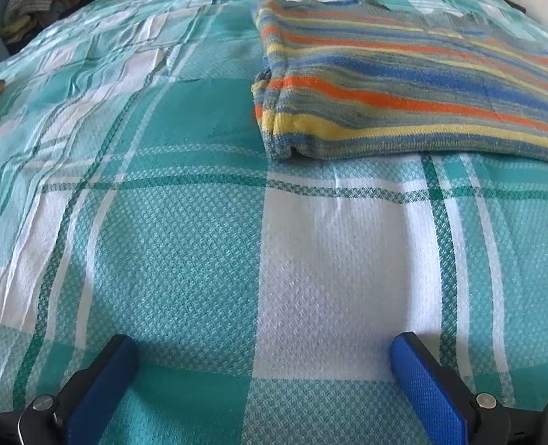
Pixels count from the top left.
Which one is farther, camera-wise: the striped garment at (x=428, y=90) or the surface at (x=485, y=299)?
Looks like the striped garment at (x=428, y=90).
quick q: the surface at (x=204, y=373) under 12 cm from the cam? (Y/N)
Y
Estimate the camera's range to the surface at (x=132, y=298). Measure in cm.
That's 9.3 cm.
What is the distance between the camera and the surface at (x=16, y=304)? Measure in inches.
It's 3.6 in away.
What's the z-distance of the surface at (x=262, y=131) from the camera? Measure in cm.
Its depth is about 12.9 cm.
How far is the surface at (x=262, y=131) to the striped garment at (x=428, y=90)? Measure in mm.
That's roughly 109 mm.
